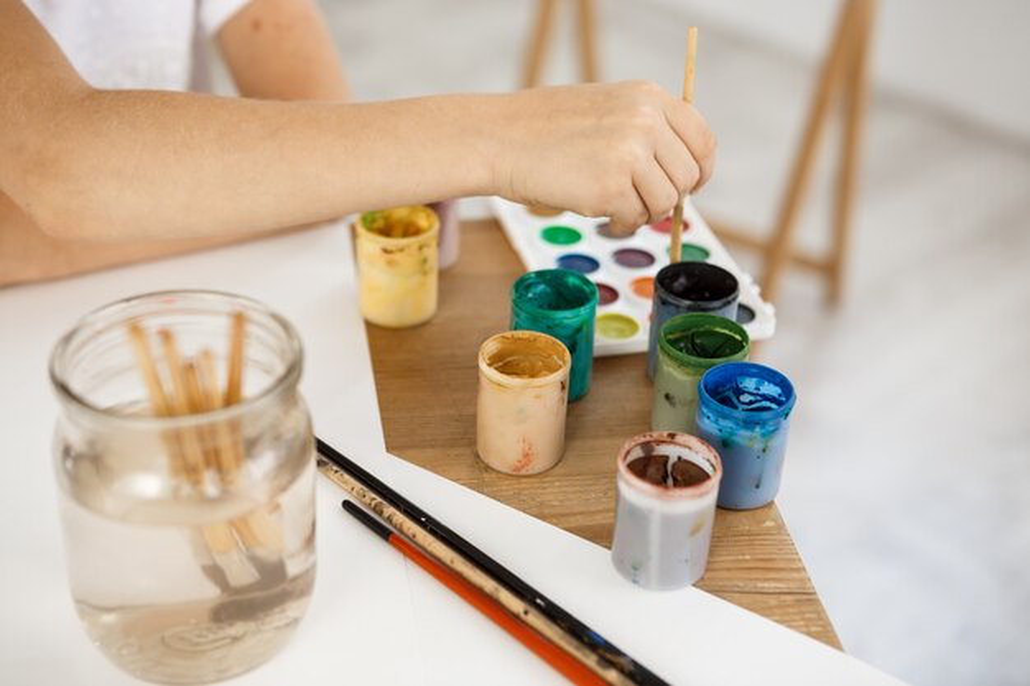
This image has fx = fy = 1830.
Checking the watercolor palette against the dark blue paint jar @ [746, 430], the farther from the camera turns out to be the watercolor palette.
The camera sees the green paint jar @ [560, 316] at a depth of 741 mm.
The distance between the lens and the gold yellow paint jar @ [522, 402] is 700 mm.
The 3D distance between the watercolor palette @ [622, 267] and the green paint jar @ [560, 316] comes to 130 mm.
